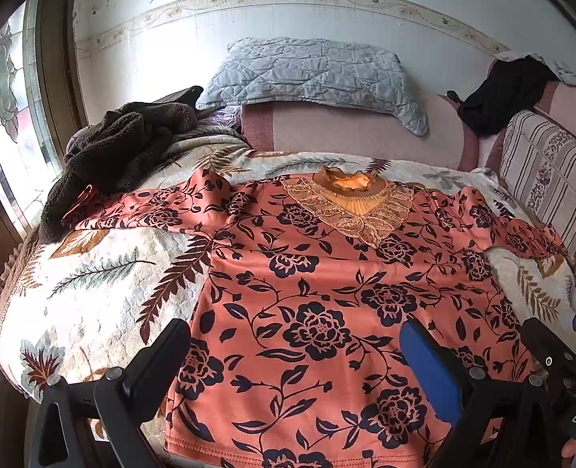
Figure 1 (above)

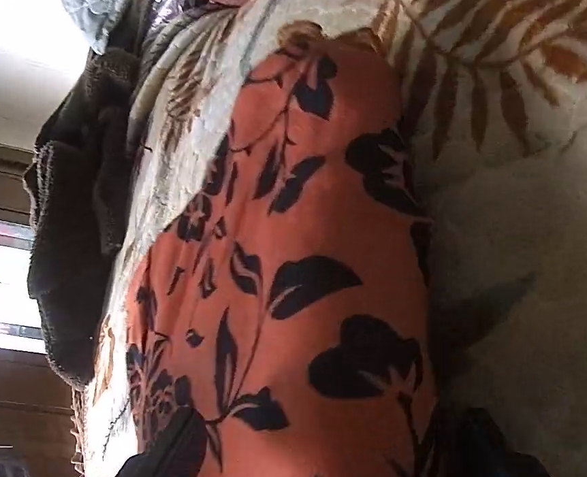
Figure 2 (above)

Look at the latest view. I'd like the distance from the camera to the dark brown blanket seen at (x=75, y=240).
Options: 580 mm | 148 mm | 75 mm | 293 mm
580 mm
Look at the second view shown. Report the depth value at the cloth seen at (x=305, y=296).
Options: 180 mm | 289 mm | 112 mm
112 mm
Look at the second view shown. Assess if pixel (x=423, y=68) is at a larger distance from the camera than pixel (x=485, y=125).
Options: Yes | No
Yes
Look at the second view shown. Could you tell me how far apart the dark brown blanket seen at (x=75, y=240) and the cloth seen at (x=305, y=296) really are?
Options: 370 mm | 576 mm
576 mm
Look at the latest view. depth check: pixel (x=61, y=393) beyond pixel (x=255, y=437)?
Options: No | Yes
Yes
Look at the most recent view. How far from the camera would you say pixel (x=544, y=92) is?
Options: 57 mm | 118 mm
118 mm
